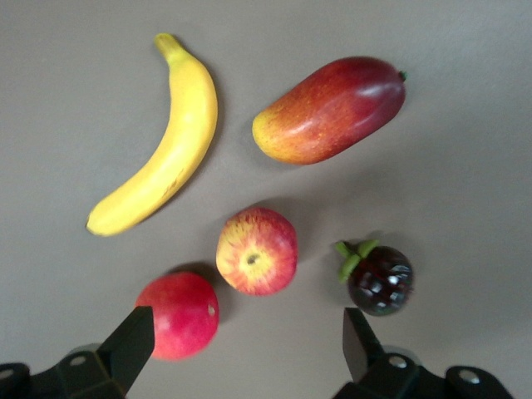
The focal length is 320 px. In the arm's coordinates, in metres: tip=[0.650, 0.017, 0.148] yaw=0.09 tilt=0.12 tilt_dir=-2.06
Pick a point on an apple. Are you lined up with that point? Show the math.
Apple: at (258, 243)
Spot straight below the gripper: (263, 258)
Error right in the picture ~ -0.004 m
Error up in the picture ~ 0.013 m
Picture right, in the arm's axes = (cos(yaw), sin(yaw)) = (cos(0.09), sin(0.09)) = (0.996, 0.090)
Picture up, in the arm's axes = (-sin(yaw), cos(yaw)) = (-0.090, 0.996)
Move = error right * picture right + error up * picture up = -0.004 * (0.996, 0.090) + 0.013 * (-0.090, 0.996) = (-0.005, 0.013) m
New position = tip + move = (0.650, 0.017) + (-0.005, 0.013) = (0.645, 0.030) m
Length of the move = sqrt((-0.005)**2 + 0.013**2) = 0.014 m
Lined up (within 0.02 m)? 0.014 < 0.02, so yes
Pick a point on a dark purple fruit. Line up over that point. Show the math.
Dark purple fruit: at (379, 273)
Spot straight below the gripper: (263, 258)
Error right in the picture ~ 0.096 m
Error up in the picture ~ -0.018 m
Picture right, in the arm's axes = (cos(yaw), sin(yaw)) = (cos(0.09), sin(0.09)) = (0.996, 0.090)
Picture up, in the arm's axes = (-sin(yaw), cos(yaw)) = (-0.090, 0.996)
Move = error right * picture right + error up * picture up = 0.096 * (0.996, 0.090) + (-0.018) * (-0.090, 0.996) = (0.097, -0.009) m
New position = tip + move = (0.650, 0.017) + (0.097, -0.009) = (0.747, 0.008) m
Length of the move = sqrt(0.097**2 + (-0.009)**2) = 0.097 m
Lined up already (within 0.02 m)? 0.097 >= 0.02, so no
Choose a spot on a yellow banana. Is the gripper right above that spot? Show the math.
Yellow banana: at (179, 153)
Spot straight below the gripper: (263, 258)
Error right in the picture ~ -0.070 m
Error up in the picture ~ 0.083 m
Picture right, in the arm's axes = (cos(yaw), sin(yaw)) = (cos(0.09), sin(0.09)) = (0.996, 0.090)
Picture up, in the arm's axes = (-sin(yaw), cos(yaw)) = (-0.090, 0.996)
Move = error right * picture right + error up * picture up = -0.070 * (0.996, 0.090) + 0.083 * (-0.090, 0.996) = (-0.077, 0.076) m
New position = tip + move = (0.650, 0.017) + (-0.077, 0.076) = (0.573, 0.093) m
Length of the move = sqrt((-0.077)**2 + 0.076**2) = 0.108 m
Lined up (within 0.02 m)? 0.108 >= 0.02, so no
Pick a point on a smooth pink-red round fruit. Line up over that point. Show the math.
Smooth pink-red round fruit: at (181, 298)
Spot straight below the gripper: (263, 258)
Error right in the picture ~ -0.072 m
Error up in the picture ~ -0.040 m
Picture right, in the arm's axes = (cos(yaw), sin(yaw)) = (cos(0.09), sin(0.09)) = (0.996, 0.090)
Picture up, in the arm's axes = (-sin(yaw), cos(yaw)) = (-0.090, 0.996)
Move = error right * picture right + error up * picture up = -0.072 * (0.996, 0.090) + (-0.040) * (-0.090, 0.996) = (-0.068, -0.046) m
New position = tip + move = (0.650, 0.017) + (-0.068, -0.046) = (0.582, -0.029) m
Length of the move = sqrt((-0.068)**2 + (-0.046)**2) = 0.082 m
Lined up already (within 0.02 m)? 0.082 >= 0.02, so no
